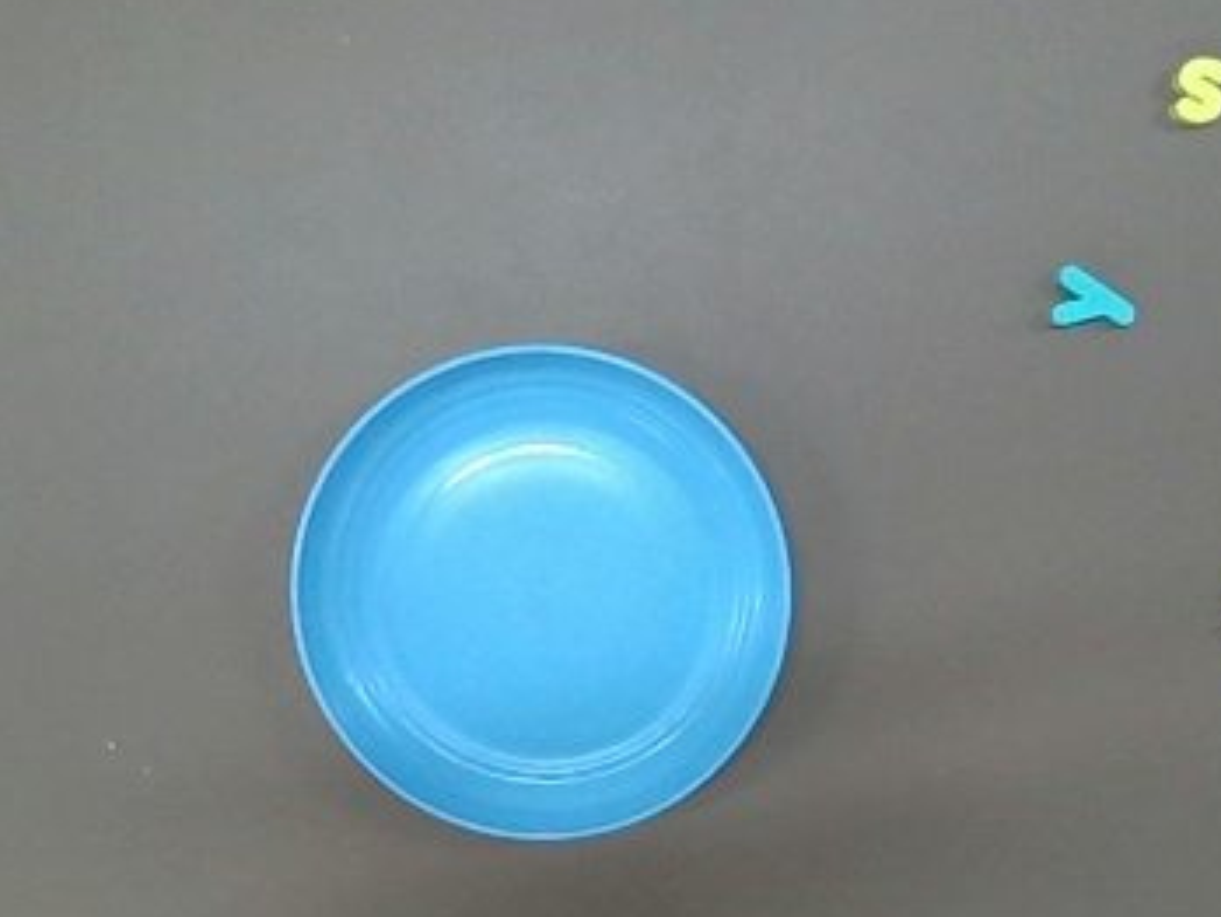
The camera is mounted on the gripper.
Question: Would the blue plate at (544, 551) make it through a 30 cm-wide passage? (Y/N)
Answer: Y

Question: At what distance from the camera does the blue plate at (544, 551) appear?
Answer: 55 cm

